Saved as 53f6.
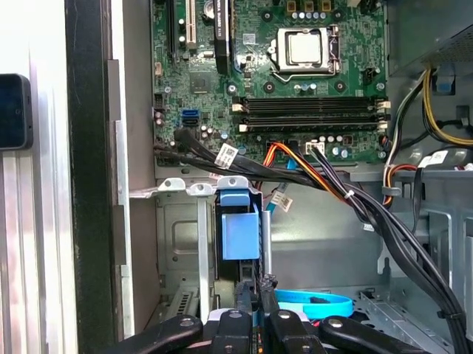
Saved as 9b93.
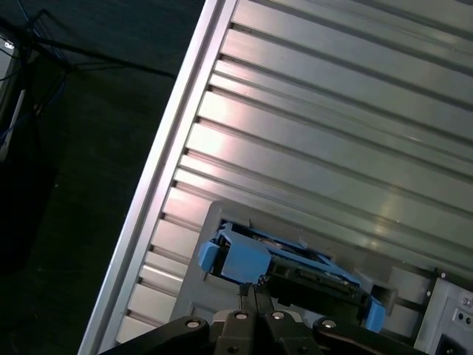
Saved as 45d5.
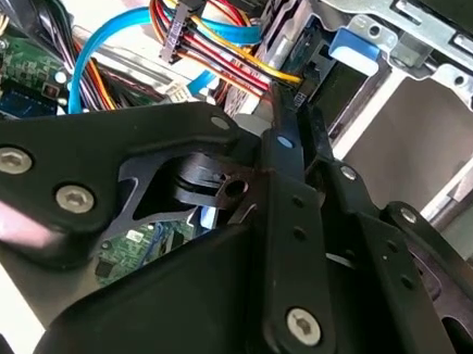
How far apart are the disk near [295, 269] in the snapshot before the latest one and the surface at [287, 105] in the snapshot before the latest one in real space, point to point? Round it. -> approx. 21 centimeters
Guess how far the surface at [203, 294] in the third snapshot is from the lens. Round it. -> approx. 7 centimeters
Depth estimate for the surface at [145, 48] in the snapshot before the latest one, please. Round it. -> approx. 119 centimeters
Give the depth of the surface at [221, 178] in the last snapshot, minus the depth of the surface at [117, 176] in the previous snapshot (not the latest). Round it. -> -105 centimeters
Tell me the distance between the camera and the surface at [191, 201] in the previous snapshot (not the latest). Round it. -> approx. 34 centimeters
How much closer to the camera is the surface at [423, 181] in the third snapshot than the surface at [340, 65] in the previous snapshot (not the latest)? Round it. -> 14 centimeters
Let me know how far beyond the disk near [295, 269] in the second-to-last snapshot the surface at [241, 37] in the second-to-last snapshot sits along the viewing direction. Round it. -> approx. 16 centimeters
